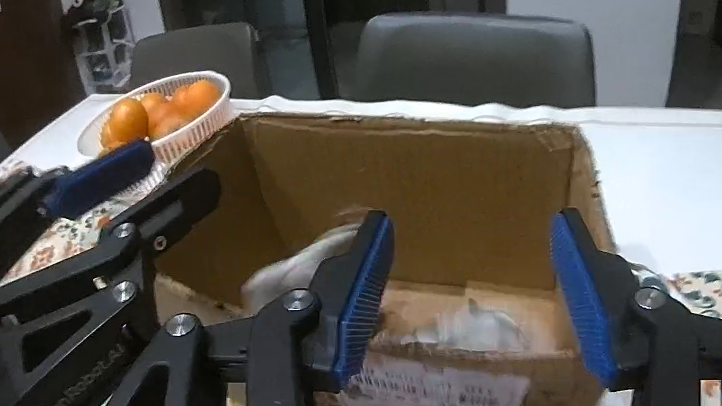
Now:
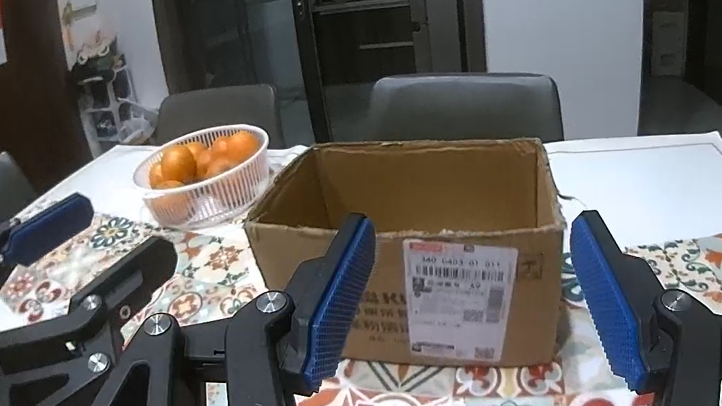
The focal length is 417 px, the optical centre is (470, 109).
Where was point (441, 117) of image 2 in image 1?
[445, 68]
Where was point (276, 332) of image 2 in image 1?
on the gripper
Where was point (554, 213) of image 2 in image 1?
hidden
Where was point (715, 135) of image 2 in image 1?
out of view
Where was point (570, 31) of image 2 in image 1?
out of view
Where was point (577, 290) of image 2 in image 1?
hidden
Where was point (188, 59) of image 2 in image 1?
out of view
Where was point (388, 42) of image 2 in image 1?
out of view
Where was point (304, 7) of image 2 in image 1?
out of view
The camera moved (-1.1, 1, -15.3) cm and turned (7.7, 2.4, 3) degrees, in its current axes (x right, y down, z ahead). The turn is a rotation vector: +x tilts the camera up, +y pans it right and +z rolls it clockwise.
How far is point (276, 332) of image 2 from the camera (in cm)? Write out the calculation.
Same point in image 1: it moves with the camera, so can't triangulate
Estimated depth ≈ 6.9 cm
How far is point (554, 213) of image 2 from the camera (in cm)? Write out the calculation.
Same point in image 1: hidden, so can't triangulate
Estimated depth ≈ 26.7 cm
